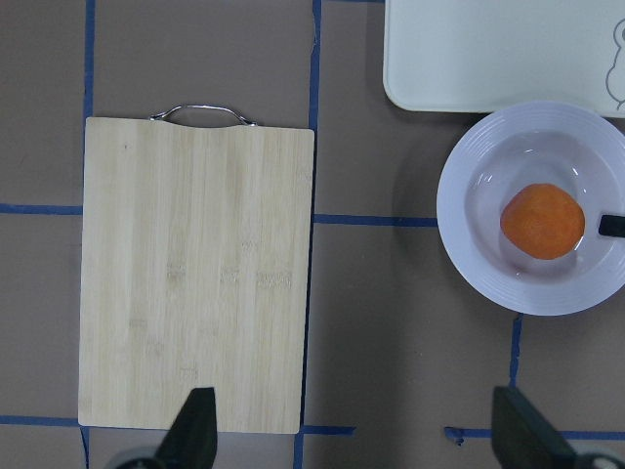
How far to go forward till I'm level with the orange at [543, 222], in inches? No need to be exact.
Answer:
12 inches
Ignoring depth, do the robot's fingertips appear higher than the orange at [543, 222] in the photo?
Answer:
no
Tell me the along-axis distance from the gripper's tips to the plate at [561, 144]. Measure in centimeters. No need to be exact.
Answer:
34 centimeters
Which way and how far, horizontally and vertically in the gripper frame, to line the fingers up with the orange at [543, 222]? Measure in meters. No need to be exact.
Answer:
0.21 meters right; 0.04 meters up
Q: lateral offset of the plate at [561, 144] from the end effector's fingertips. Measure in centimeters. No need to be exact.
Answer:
25 centimeters right
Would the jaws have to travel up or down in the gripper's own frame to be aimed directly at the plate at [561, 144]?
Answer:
up
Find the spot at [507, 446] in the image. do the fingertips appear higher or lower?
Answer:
higher
